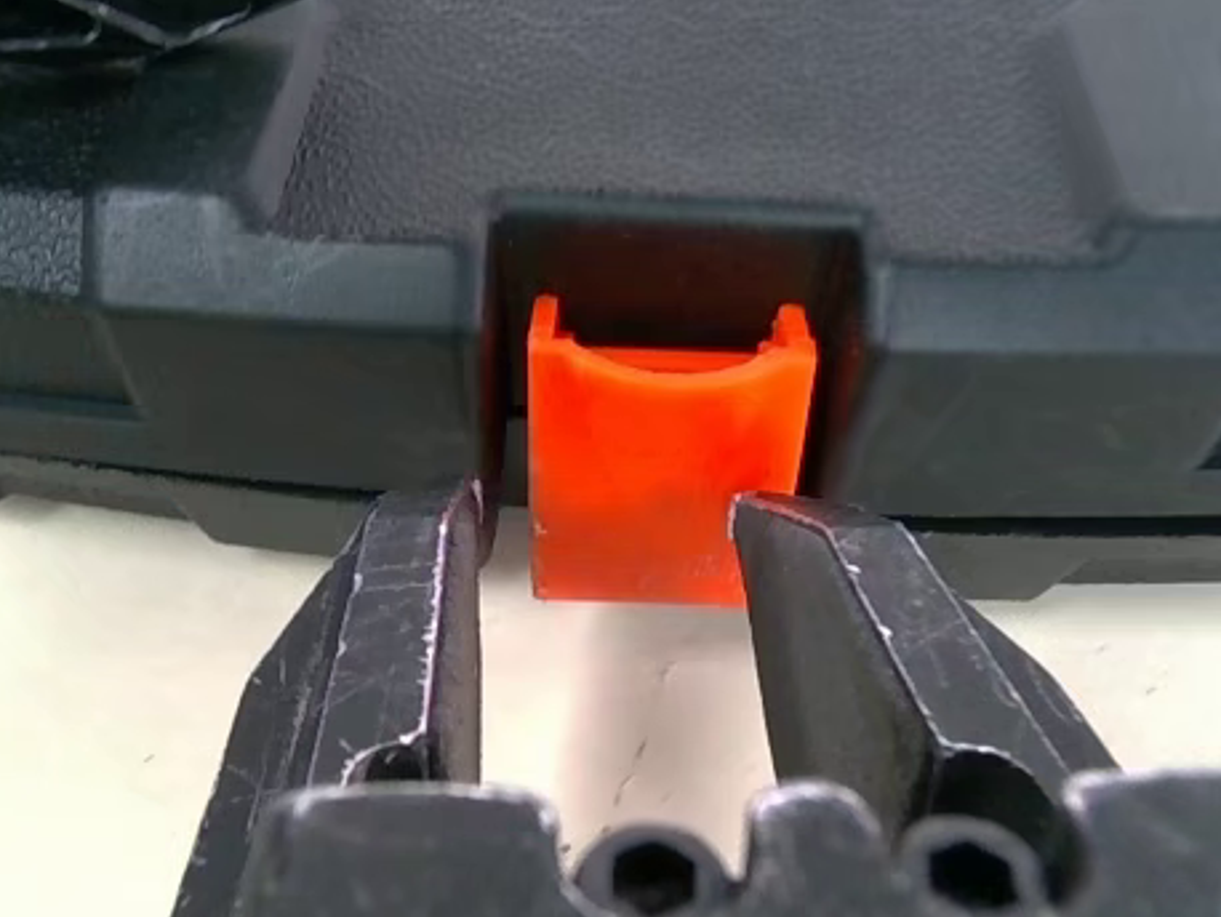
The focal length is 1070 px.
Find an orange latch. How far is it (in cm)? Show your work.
Pixel: (646, 435)
Endpoints: (530, 447), (799, 456)
Size in pixels = sqrt((799 - 530)^2 + (456 - 447)^2) = 269 px
True size: about 2.7 cm
Depth = focal length * true size / size in pixels = 1070 * 2.7 / 269 = 10.7 cm
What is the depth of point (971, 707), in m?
0.067
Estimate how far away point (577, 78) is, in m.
0.113
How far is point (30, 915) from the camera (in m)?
0.126
